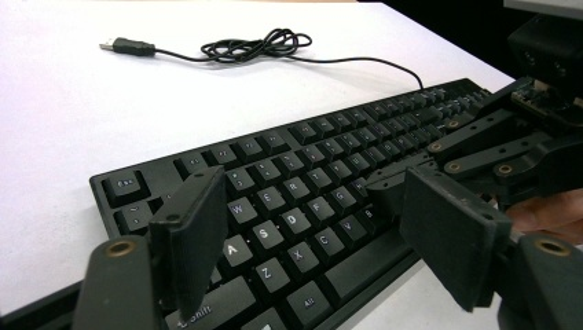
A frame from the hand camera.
Find any letter keys. Give the pixel, then the depth in centimetres. It may not be in the frame, in which case answer "can't see it". -> (x=310, y=171), 20 centimeters
